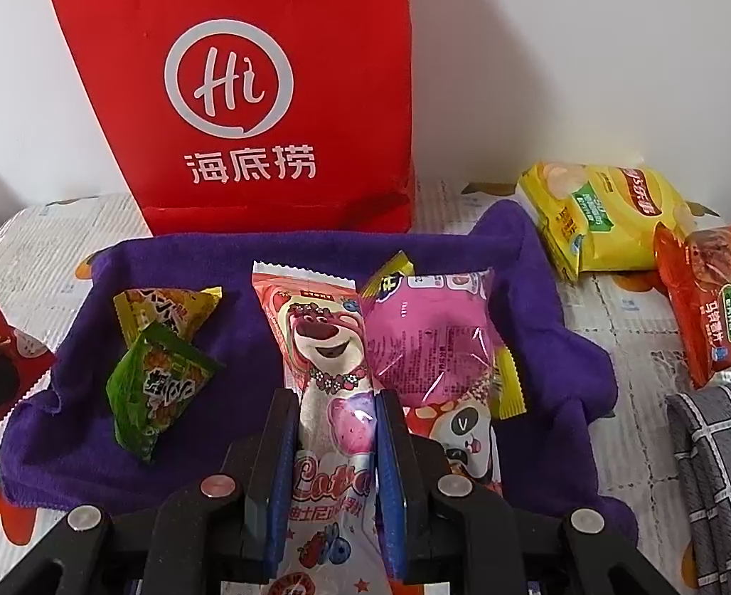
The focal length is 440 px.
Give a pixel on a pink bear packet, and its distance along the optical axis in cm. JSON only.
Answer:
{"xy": [327, 375], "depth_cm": 11.4}

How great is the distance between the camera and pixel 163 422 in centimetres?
22.7

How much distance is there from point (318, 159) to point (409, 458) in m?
0.236

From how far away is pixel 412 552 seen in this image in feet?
0.209

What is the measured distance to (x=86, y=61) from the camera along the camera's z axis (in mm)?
217

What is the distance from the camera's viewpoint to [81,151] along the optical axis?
1.299 feet

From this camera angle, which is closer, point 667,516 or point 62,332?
point 667,516

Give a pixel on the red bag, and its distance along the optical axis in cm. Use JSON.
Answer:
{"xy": [256, 55], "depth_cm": 22.2}

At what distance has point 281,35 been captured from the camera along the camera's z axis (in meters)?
0.213

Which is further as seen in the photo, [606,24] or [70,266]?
[70,266]

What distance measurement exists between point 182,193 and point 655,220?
15.33 inches

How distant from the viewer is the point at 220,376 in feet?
0.889

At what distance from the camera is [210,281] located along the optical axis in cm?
31.8

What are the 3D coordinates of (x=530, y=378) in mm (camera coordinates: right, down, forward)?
(101, 49, 250)

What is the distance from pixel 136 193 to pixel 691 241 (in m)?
0.440

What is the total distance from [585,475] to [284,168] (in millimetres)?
263

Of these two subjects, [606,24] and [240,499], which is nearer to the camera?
[240,499]

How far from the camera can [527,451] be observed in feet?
0.741

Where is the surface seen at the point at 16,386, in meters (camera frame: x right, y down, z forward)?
(-0.153, 0.040, 0.145)
